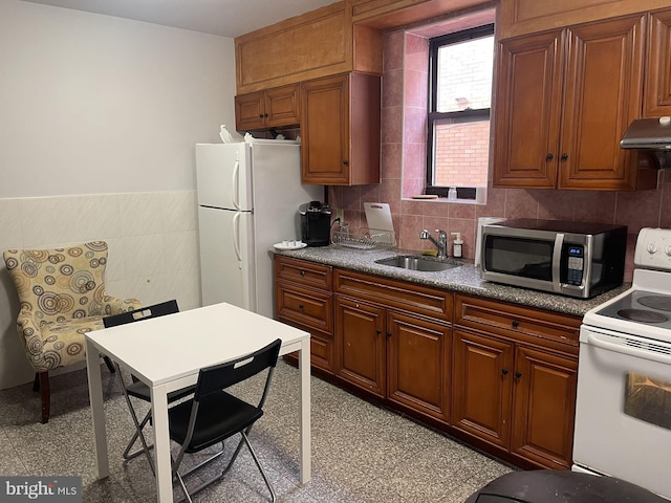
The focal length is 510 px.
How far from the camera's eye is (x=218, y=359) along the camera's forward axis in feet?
6.73

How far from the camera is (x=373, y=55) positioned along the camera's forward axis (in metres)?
3.60

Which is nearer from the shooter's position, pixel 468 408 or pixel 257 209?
pixel 468 408

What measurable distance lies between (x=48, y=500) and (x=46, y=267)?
1.77 m

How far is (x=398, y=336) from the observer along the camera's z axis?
303 centimetres

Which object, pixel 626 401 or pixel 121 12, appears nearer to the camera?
pixel 626 401

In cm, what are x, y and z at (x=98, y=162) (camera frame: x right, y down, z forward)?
(-180, -67, 384)

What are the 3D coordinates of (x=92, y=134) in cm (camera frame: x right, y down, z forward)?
(-182, -88, 380)

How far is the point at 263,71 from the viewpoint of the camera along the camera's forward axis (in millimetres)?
4195

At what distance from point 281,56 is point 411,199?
1.56 m

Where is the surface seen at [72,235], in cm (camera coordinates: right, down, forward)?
(-196, -12, 378)

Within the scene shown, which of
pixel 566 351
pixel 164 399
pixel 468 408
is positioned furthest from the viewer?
pixel 468 408

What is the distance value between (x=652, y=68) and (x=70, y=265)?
3.66 metres

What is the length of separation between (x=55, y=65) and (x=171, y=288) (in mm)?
1889

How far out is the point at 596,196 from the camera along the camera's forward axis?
269 cm

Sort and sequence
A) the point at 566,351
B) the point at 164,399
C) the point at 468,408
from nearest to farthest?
the point at 164,399 < the point at 566,351 < the point at 468,408

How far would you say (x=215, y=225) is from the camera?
4.12 metres

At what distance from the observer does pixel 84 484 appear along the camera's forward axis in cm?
247

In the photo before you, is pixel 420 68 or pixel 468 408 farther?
pixel 420 68

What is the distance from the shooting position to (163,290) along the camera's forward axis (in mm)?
4281

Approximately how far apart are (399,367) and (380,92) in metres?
1.98

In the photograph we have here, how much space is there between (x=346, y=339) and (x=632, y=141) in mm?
2040

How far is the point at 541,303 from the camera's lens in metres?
2.32
